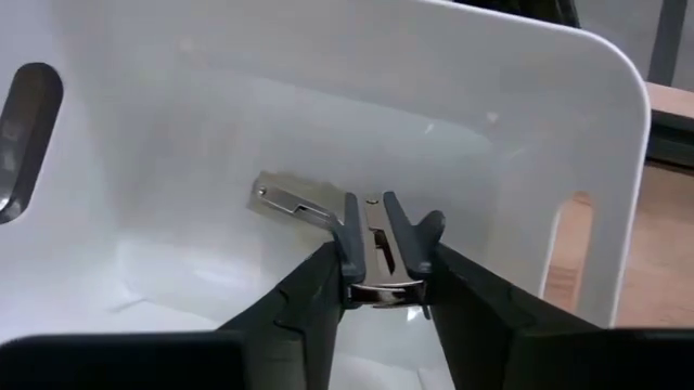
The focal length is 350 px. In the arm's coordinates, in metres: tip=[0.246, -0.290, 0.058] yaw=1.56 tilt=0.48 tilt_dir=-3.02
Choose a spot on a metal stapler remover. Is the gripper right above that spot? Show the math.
Metal stapler remover: at (374, 272)
Where the gripper would land: (389, 254)
Gap right in the picture ~ -0.004 m
Gap up in the picture ~ -0.004 m
Picture right, in the arm's axes = (cos(yaw), sin(yaw)) = (cos(1.56), sin(1.56)) = (0.011, 1.000)
Picture up, in the arm's axes = (-sin(yaw), cos(yaw)) = (-1.000, 0.011)
Move = gap right * picture right + gap up * picture up = -0.004 * (0.011, 1.000) + (-0.004) * (-1.000, 0.011) = (0.004, -0.004) m
New position = tip + move = (0.246, -0.290) + (0.004, -0.004) = (0.250, -0.294) m
Distance to move = sqrt(0.004**2 + (-0.004)**2) = 0.006 m
Lined up (within 0.02 m)? 0.006 < 0.02, so yes
